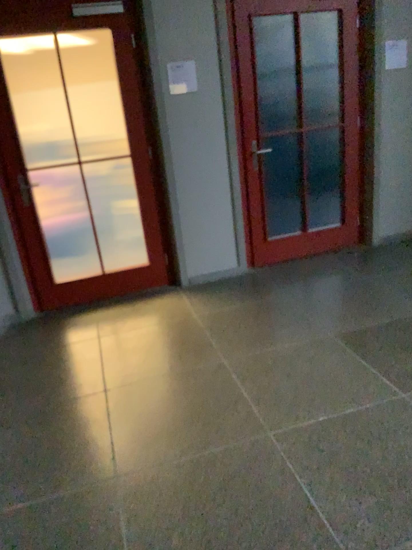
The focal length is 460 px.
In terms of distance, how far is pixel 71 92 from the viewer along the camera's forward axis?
10.9 ft

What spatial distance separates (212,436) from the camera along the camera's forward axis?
6.87ft

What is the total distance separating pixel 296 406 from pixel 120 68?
2.61m

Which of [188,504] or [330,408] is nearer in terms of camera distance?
[188,504]

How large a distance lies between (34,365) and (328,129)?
298 cm

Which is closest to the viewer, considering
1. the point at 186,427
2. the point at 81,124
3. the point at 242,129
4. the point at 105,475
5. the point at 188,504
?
the point at 188,504

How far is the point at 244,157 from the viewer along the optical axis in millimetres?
3783

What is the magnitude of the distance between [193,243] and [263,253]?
67 cm

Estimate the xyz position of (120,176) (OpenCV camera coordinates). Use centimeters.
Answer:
(-66, -72, 358)

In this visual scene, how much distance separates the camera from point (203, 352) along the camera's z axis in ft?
9.27

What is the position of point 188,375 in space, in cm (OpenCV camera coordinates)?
(-9, 60, 259)

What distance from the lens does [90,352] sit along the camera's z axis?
2982 mm

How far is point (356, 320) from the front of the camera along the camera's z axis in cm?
298

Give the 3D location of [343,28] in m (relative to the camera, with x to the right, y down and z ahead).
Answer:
(1.11, -1.93, 3.72)

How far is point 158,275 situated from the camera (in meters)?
3.88

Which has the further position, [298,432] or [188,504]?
[298,432]

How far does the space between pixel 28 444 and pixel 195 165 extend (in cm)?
232

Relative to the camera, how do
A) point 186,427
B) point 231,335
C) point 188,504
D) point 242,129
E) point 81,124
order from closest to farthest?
point 188,504, point 186,427, point 231,335, point 81,124, point 242,129

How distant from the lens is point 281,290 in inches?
141

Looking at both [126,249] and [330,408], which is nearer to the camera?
[330,408]

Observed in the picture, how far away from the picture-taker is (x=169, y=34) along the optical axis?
3297 mm

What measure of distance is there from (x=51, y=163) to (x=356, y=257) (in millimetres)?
2635

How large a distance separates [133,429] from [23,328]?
1642 millimetres
